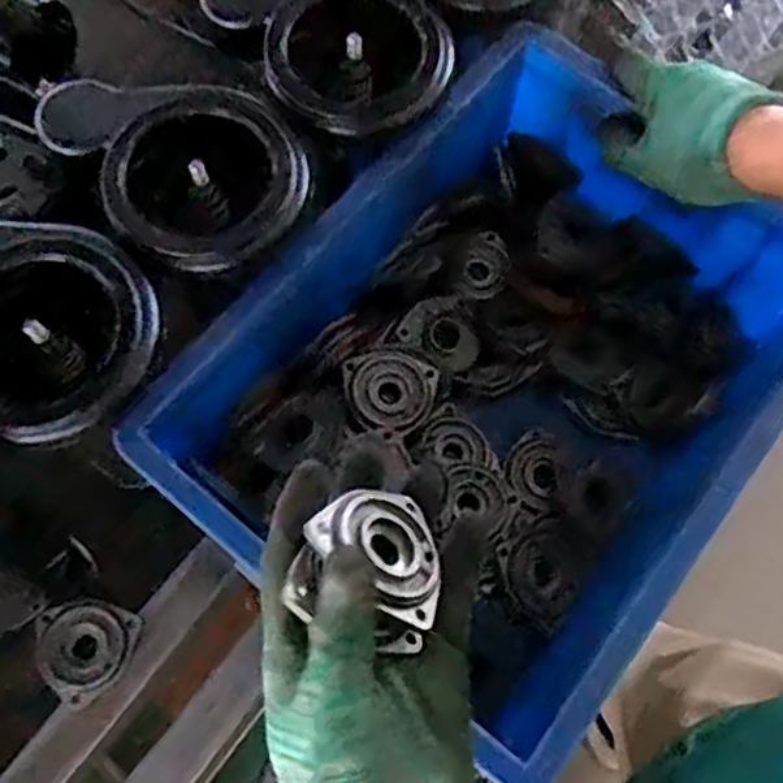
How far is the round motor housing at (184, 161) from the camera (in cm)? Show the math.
Opposite edges: (48, 148), (305, 149)
Real size: about 15.5 cm
Size in the image = sqrt((305 - 48)^2 + (149 - 148)^2) = 257 px
Focal length: about 780 px
Depth = focal length * real size / size in the image = 780 * 15.5 / 257 = 47.0 cm
